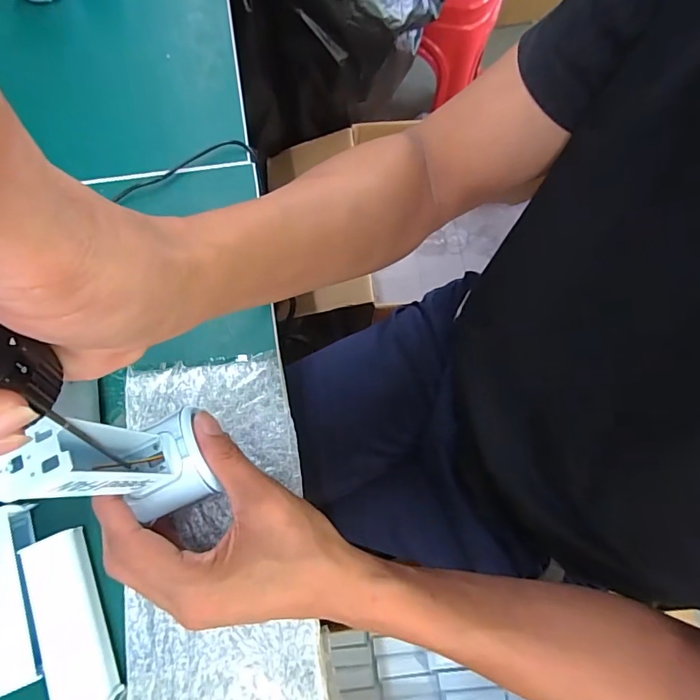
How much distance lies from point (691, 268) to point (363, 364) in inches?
11.25

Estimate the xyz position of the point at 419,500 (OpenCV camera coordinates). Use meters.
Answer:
(0.065, 0.145, 0.472)

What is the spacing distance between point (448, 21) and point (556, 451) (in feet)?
2.73

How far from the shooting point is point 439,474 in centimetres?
47.0

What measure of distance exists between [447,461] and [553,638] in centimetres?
17.9

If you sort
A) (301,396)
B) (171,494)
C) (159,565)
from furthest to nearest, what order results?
(301,396) → (171,494) → (159,565)

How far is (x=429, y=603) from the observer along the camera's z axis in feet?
0.94

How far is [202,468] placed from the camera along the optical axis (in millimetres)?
270

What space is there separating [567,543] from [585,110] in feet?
1.05

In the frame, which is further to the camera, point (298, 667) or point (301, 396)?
point (301, 396)

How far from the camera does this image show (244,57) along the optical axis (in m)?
0.66

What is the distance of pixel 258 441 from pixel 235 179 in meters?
0.23

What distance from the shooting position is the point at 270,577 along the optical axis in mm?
252

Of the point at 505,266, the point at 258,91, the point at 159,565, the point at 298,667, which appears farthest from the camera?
the point at 258,91

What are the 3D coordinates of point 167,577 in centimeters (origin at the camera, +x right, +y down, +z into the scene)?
(-9.4, 11.4, 23.4)

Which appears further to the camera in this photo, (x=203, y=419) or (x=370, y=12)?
(x=370, y=12)

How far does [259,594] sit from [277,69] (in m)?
0.72

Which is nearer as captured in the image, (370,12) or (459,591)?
(459,591)

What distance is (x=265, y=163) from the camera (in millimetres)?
907

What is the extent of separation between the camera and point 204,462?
27.0cm

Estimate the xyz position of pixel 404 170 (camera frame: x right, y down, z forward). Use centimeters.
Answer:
(3.2, -11.1, 27.8)

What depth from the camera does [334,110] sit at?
0.81 m

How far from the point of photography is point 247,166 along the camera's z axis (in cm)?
38.9
